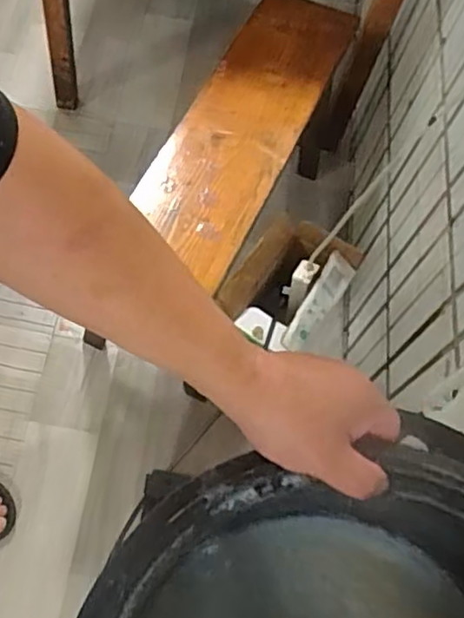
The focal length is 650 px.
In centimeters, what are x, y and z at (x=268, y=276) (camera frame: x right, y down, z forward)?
(5.3, -5.7, 107.4)

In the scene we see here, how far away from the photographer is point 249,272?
3.522 ft

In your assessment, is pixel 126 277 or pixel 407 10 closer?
pixel 126 277

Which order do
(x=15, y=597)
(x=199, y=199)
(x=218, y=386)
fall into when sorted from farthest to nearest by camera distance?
(x=15, y=597), (x=199, y=199), (x=218, y=386)

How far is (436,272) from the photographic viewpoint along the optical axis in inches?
38.53

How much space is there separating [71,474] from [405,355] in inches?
25.48

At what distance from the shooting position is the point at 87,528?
121.2 cm

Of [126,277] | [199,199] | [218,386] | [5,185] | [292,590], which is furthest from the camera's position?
[199,199]

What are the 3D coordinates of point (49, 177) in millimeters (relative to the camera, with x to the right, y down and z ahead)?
(-98, -71, 334)

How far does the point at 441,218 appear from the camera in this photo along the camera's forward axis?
99.5cm

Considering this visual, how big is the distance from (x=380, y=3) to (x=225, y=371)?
119.9 cm

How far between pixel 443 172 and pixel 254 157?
294mm

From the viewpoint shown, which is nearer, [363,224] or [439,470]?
[439,470]

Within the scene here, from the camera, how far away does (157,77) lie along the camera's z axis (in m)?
1.550

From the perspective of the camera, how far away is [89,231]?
35.1cm

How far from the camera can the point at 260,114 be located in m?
1.127

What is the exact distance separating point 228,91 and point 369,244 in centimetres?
40.1

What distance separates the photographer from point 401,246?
1164 mm

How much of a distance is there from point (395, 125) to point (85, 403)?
817 mm

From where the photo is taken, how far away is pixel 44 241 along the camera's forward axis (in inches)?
13.46

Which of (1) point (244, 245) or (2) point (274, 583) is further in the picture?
(1) point (244, 245)

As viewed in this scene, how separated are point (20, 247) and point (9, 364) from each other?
0.996 m

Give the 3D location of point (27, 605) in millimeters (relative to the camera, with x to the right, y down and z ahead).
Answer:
(-361, 511, 1149)
